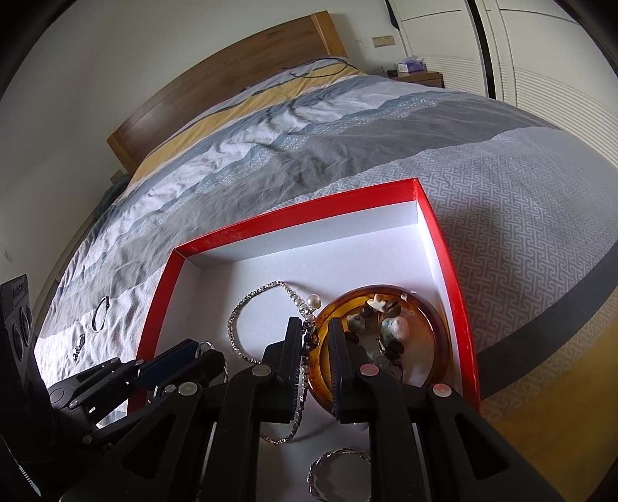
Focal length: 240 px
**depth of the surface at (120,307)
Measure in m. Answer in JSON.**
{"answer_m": 0.256}

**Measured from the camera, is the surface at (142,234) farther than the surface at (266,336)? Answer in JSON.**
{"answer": true}

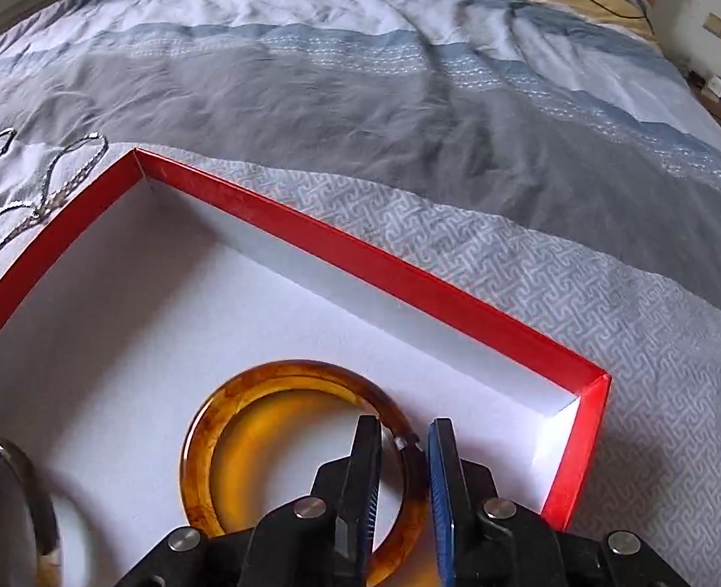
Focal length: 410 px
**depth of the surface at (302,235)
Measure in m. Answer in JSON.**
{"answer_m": 0.128}

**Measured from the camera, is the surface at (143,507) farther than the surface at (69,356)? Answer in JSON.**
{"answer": false}

